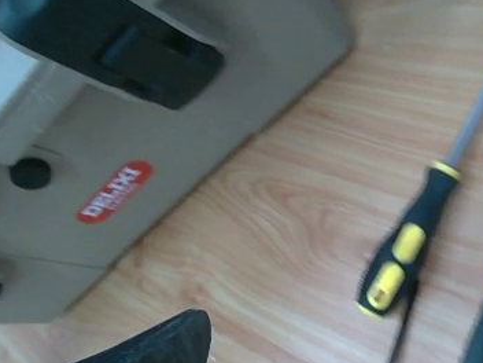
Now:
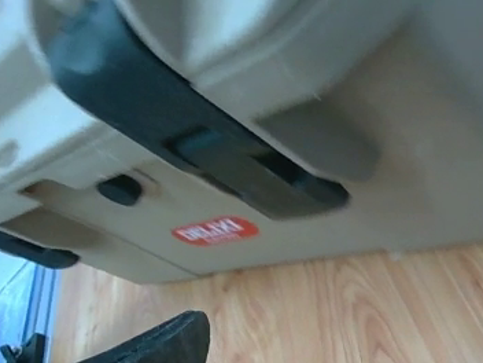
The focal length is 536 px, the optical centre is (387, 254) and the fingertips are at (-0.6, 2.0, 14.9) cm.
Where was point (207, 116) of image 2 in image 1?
[127, 12]
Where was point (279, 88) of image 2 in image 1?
out of view
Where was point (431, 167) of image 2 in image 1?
[260, 27]
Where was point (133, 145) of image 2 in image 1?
[69, 74]
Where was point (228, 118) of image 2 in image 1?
[140, 9]
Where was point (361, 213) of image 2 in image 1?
[227, 98]
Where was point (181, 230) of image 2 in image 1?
[86, 207]
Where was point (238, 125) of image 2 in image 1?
[147, 13]
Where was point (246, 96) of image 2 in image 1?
out of view
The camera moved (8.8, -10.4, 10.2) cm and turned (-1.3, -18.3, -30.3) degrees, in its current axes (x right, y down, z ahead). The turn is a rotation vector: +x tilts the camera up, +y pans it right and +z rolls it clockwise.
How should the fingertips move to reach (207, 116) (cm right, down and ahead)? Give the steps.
In image 1: (127, 12)
Lens distortion: small
Corrected for the turn = (127, 12) rotated by (1.3, 18.3, 30.3) degrees = (455, -39)
Disparity in x = 455 − 207 = 248 px
Pixels from centre = 455 − 387 = 68 px
Depth = (focal length × move right − pixels from centre × move ahead) / disparity = (536 × 8.8 − 68 × 10.2) / 248 = (4716.8 − 693.6) / 248 = 4023.2 / 248 = 16.2 cm
Right of the camera = (x − centre x) × depth / focal length = (207 − 387) × 16.2 / 536 = -5.4 cm
Down from the camera = (y − centre y) × depth / focal length = (116 − 254) × 16.2 / 536 = -4.2 cm
Offset = (right, down, depth) − fingertips = (-5.4, -4.2, 16.2) − (-0.6, 2.0, 14.9) = (-4.8, -6.2, 1.3) cm
If I closed now, would that point be between the fingertips? no
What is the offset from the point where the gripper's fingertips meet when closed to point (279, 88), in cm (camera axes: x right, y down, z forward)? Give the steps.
In image 1: out of view, so can't triangulate
Depth ≈ 14.5 cm
Right of the camera = (x − centre x) × depth / focal length = (279 − 387) × 14.5 / 536 = -2.9 cm
Down from the camera = (y − centre y) × depth / focal length = (88 − 254) × 14.5 / 536 = -4.5 cm
Offset = (right, down, depth) − fingertips = (-2.9, -4.5, 14.5) − (-0.6, 2.0, 14.9) = (-2.3, -6.5, -0.4) cm
If I closed now, would that point be between the fingertips? no
